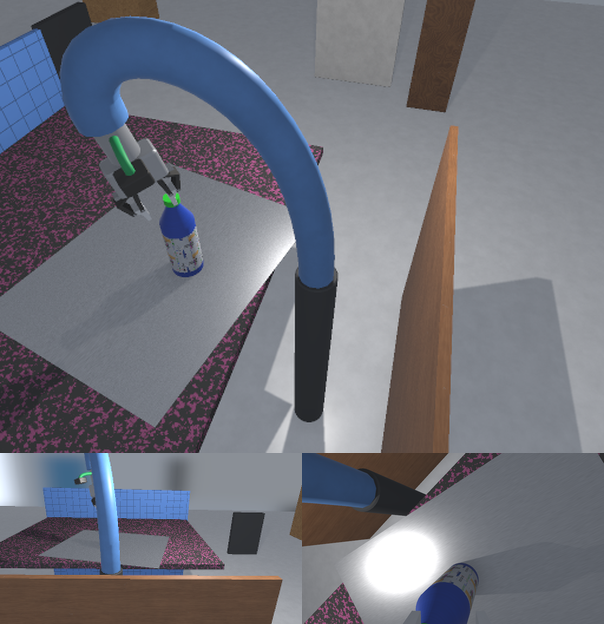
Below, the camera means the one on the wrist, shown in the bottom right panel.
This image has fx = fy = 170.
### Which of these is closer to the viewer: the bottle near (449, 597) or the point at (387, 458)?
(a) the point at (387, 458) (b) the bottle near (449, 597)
(b) the bottle near (449, 597)

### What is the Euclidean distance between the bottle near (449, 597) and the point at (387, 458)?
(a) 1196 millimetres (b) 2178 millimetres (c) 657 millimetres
(c) 657 millimetres

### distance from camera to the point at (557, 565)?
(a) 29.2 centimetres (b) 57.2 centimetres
(a) 29.2 centimetres

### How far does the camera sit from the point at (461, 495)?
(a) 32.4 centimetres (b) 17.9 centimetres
(a) 32.4 centimetres

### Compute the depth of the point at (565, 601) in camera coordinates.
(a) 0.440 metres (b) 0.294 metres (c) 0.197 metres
(b) 0.294 metres

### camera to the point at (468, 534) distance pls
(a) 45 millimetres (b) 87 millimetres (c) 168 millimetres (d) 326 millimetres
(d) 326 millimetres

